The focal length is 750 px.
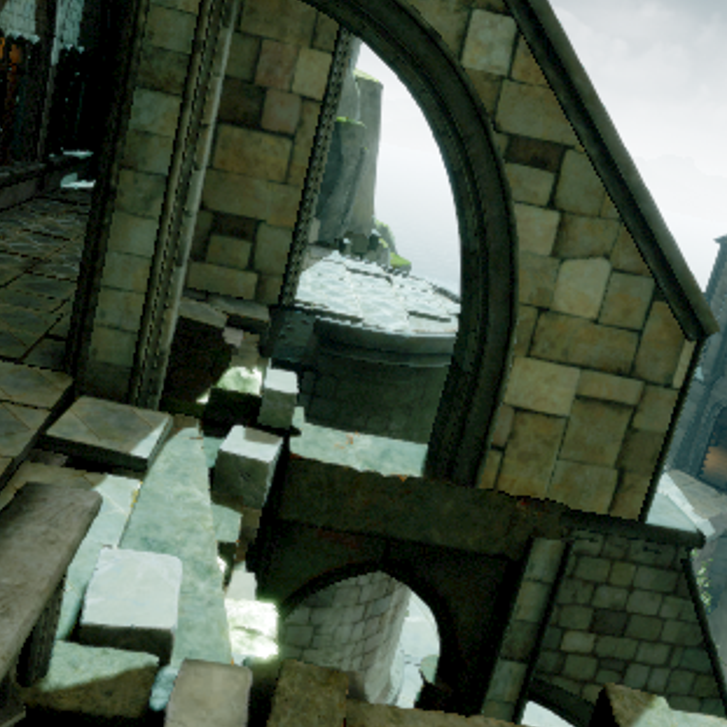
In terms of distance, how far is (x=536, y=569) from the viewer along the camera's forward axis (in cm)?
855

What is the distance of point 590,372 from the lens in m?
7.88

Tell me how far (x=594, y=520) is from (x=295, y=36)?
7.47 meters

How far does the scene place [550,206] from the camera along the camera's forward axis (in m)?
7.22

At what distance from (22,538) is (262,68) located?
28.8 feet

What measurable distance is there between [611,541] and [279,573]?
3.61m

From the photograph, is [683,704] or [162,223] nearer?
[162,223]

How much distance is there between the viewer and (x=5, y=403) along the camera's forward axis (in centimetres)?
659

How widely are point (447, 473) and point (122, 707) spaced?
4.80 m

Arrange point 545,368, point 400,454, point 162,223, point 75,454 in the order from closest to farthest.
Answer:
point 75,454
point 162,223
point 545,368
point 400,454

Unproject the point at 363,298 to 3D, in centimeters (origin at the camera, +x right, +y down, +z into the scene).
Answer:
(-1, -131, 1389)

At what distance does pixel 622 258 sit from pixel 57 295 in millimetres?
6959

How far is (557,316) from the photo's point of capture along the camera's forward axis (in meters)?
7.62

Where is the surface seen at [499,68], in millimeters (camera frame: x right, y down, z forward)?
(1274, -2786, 6706)

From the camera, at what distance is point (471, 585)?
8718 mm

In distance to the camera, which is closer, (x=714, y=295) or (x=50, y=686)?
(x=50, y=686)

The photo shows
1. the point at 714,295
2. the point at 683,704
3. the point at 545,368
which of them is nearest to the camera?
the point at 545,368

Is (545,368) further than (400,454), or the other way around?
(400,454)

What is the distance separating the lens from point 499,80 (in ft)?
22.1

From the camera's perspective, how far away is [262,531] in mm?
8105

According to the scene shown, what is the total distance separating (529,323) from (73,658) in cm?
511

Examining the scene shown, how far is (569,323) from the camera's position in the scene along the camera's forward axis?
766cm

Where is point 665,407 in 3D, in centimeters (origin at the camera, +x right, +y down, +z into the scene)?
(315, 39, 810)
